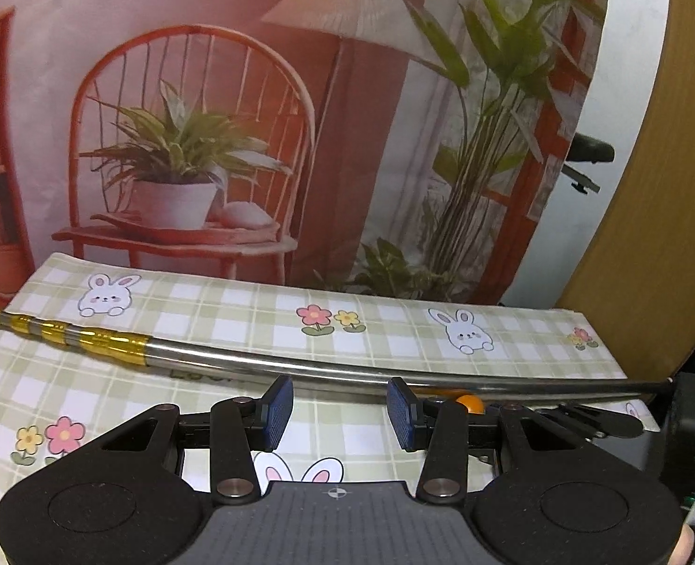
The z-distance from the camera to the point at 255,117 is 46 centimeters.
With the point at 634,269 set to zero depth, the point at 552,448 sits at -40 centimeters.
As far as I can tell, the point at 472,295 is 73 centimeters from the camera.
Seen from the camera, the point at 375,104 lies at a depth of 48 centimeters.
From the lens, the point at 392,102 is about 48 centimeters away.
